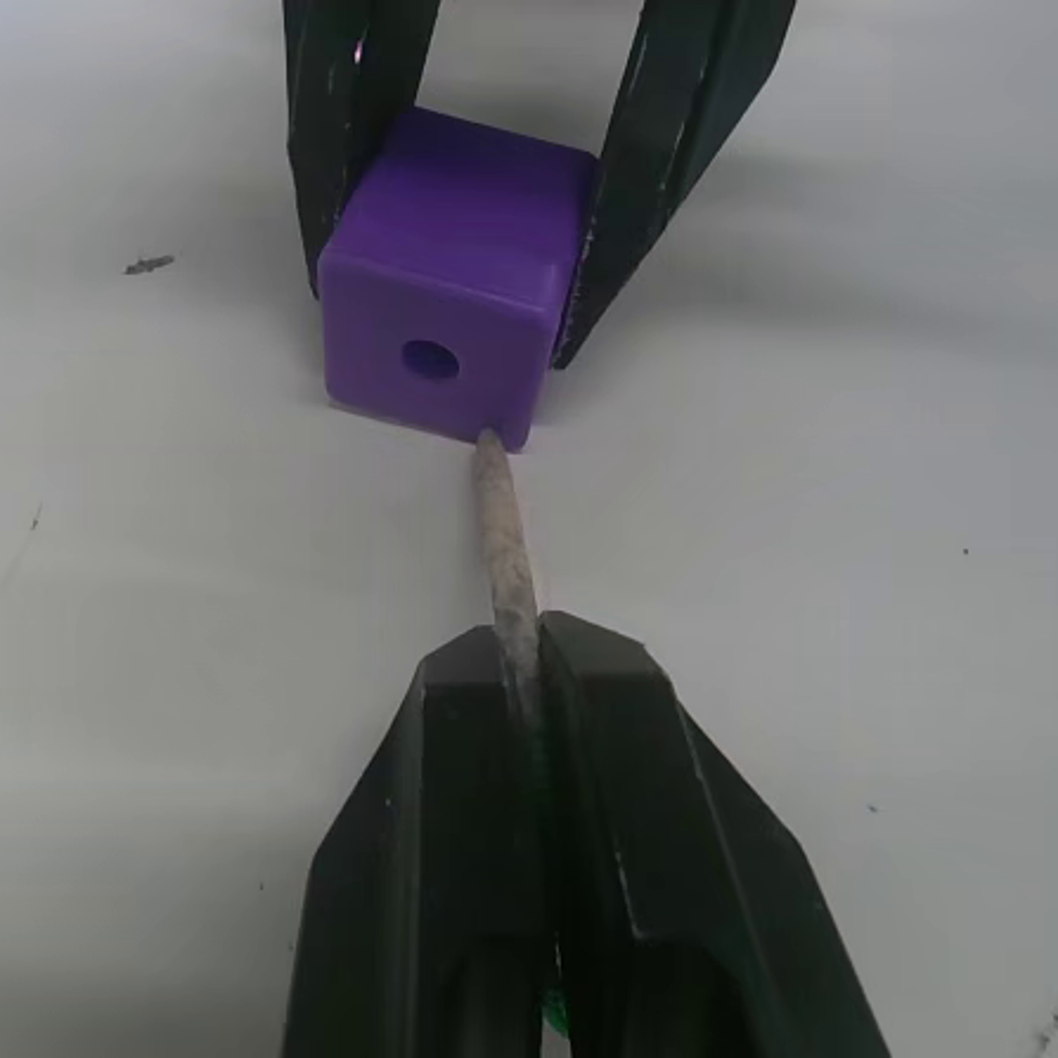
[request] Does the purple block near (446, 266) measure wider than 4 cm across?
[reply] No.
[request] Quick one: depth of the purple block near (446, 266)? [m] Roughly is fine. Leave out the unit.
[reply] 0.11
